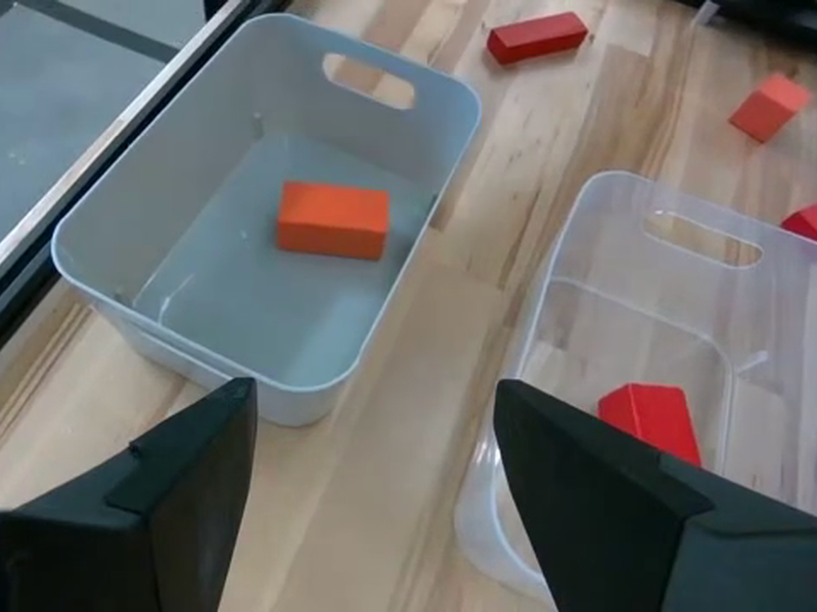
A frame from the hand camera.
> Let's figure out how wide the orange block at [332, 218] is.
A: 2.6 cm
B: 3.8 cm
B
> Which has the larger depth value, the orange block at [332, 218] or the red block at [647, 417]?
A: the orange block
B: the red block
A
> How long is the orange block at [332, 218], as best you can tell?
A: 6.1 cm
B: 3.3 cm
A
